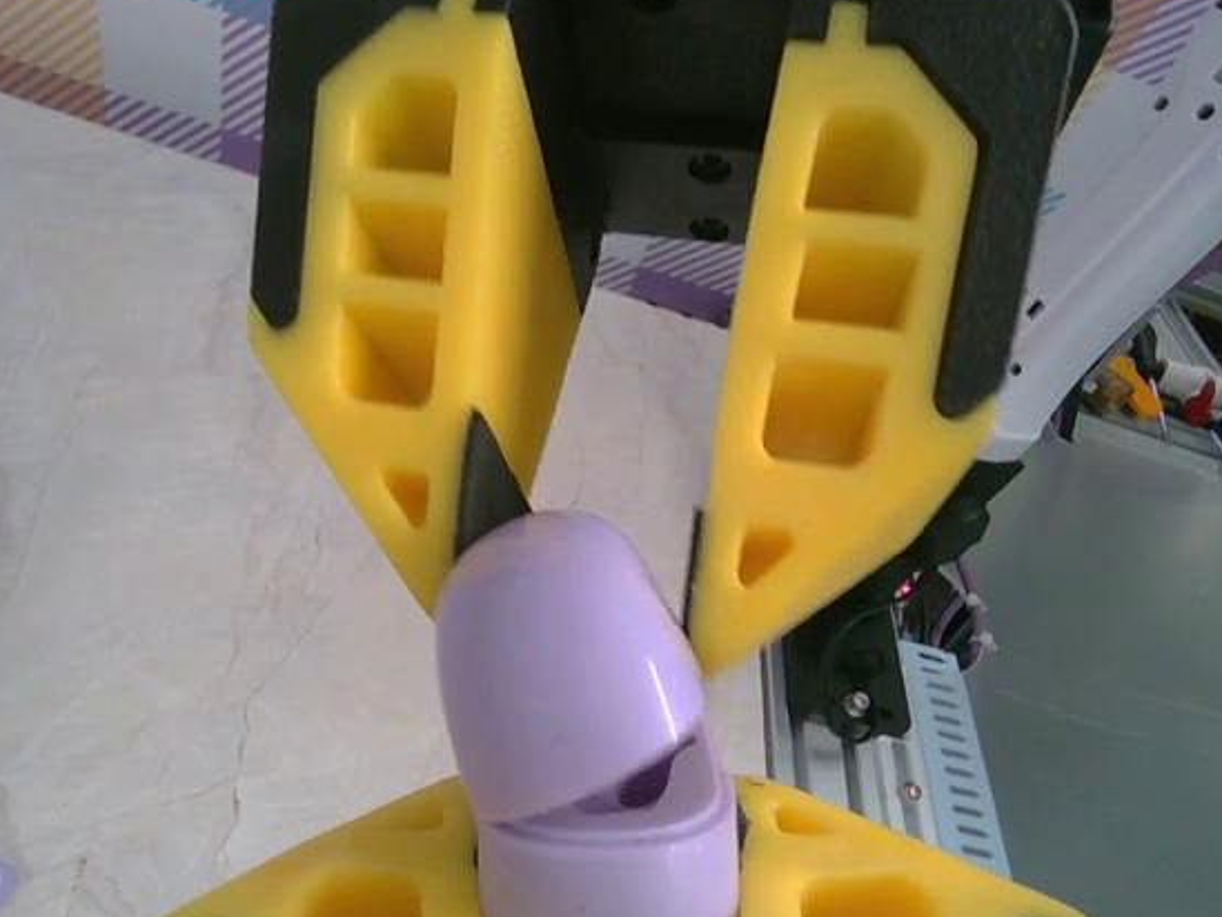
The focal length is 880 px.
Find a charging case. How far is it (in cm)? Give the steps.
Location: (577, 726)
Edges: (469, 797), (720, 758)
Apparent span = √((720 − 469)² + (797 − 758)²) = 254 px
Real span ≈ 1.9 cm
Distance = focal length × real span ÷ apparent span = 880 × 1.9 ÷ 254 = 6.6 cm
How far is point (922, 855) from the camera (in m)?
0.070
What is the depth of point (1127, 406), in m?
0.823
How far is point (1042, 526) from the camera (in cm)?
65.9
